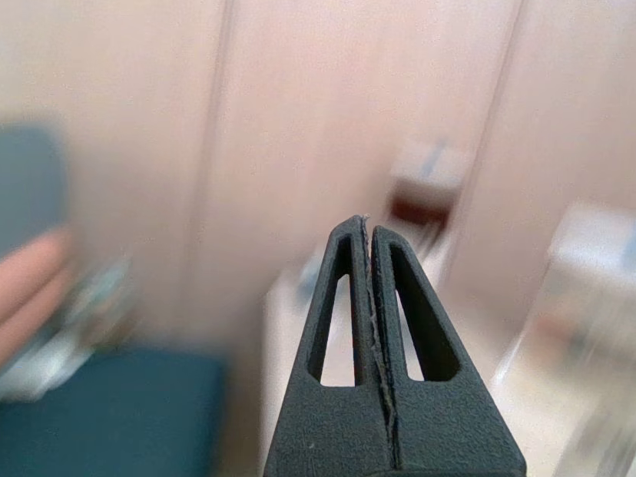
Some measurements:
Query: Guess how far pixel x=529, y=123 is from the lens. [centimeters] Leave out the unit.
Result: 140.5
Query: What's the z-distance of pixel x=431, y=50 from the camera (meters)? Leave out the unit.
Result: 1.343
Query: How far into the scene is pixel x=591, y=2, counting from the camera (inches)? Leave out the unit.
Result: 52.1
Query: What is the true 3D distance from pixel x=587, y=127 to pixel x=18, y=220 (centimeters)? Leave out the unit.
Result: 144.4
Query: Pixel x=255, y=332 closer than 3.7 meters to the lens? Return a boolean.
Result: True
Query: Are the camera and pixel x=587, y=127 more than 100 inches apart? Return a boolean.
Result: False
